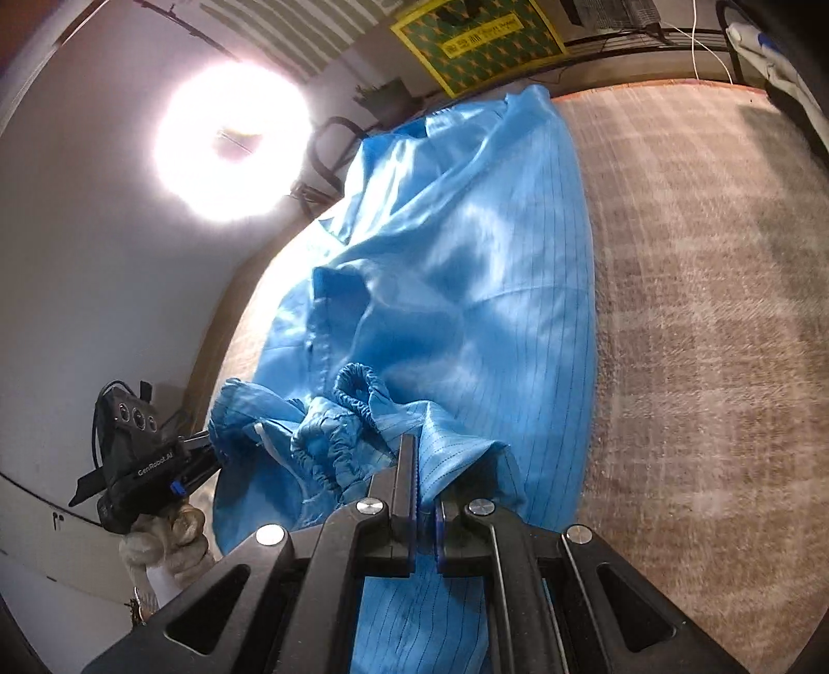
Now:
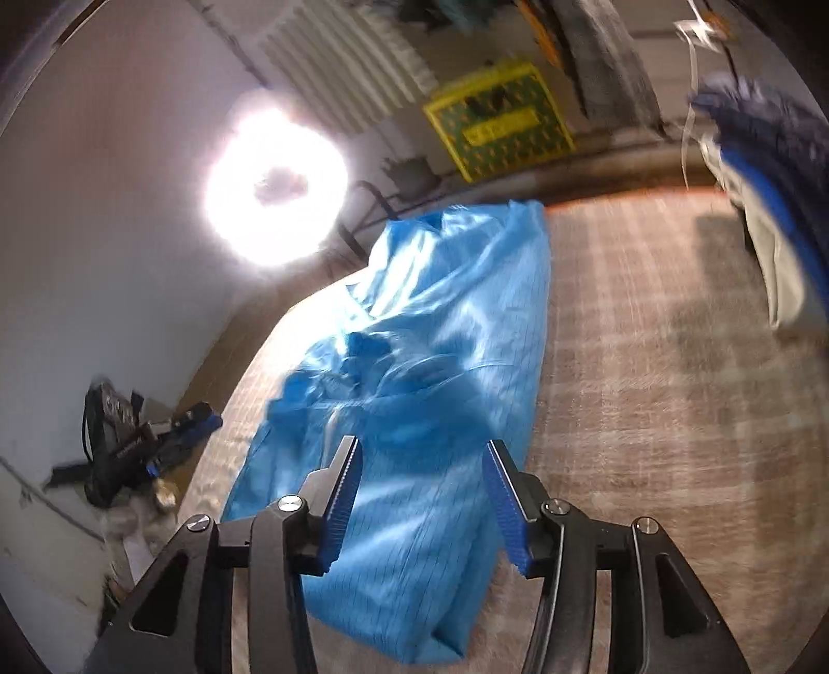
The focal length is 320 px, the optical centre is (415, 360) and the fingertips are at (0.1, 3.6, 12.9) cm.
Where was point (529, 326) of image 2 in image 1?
[568, 226]
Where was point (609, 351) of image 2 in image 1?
[688, 262]
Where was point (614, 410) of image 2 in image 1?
[714, 355]
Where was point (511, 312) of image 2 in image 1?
[535, 209]
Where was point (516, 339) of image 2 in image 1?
[551, 246]
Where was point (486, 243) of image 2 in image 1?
[482, 137]
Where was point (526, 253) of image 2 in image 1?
[540, 137]
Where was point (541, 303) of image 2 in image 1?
[576, 194]
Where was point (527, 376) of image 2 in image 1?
[577, 300]
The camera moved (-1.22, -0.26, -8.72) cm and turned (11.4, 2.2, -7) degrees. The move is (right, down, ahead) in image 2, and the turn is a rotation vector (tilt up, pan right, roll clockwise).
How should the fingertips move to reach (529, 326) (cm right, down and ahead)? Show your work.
Match in image 1: (568, 226)
Lens distortion: too large to triangulate
Estimated depth ≈ 23.6 cm
Right of the camera ≈ 8.8 cm
Down from the camera ≈ -2.6 cm
From the fingertips = (right, down, depth) - fingertips = (8.8, -2.6, 23.6) - (0.1, 3.6, 12.9) = (8.7, -6.2, 10.7) cm
Between the fingers? no
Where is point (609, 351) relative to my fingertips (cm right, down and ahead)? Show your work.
Match in image 1: (688, 262)
Lens distortion: too large to triangulate
Estimated depth ≈ 20.4 cm
Right of the camera ≈ 14.2 cm
Down from the camera ≈ -0.6 cm
From the fingertips = (right, down, depth) - fingertips = (14.2, -0.6, 20.4) - (0.1, 3.6, 12.9) = (14.1, -4.2, 7.5) cm
Between the fingers? no
